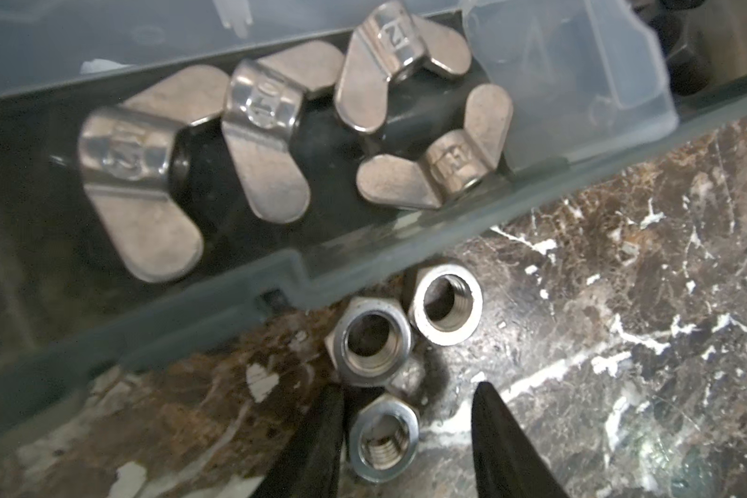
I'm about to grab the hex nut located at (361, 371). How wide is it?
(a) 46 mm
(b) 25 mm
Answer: b
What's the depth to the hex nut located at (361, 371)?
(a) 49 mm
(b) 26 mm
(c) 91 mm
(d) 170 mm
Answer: c
